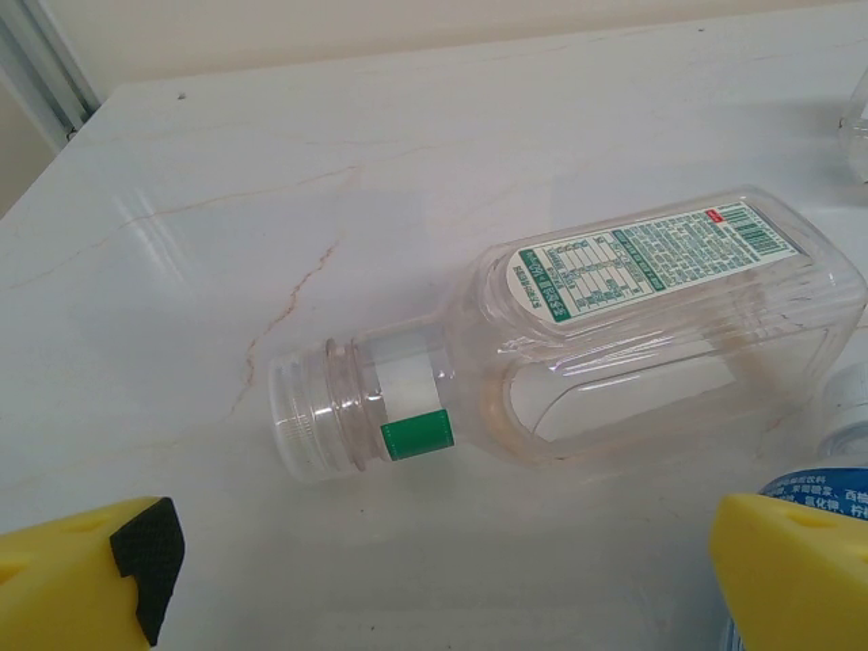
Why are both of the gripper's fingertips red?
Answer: The gripper's fingertips are not red; they are yellow.
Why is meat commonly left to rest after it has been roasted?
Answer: Resting allows the meat to retain more of its juices when it is cut.
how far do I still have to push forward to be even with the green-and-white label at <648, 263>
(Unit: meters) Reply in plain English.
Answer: About 0.068 meters, forward only.
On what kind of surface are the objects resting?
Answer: A glossy white surface with brownish veins
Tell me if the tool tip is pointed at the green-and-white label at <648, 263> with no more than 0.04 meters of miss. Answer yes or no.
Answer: no
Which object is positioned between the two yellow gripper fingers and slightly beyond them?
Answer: A clear plastic bottle
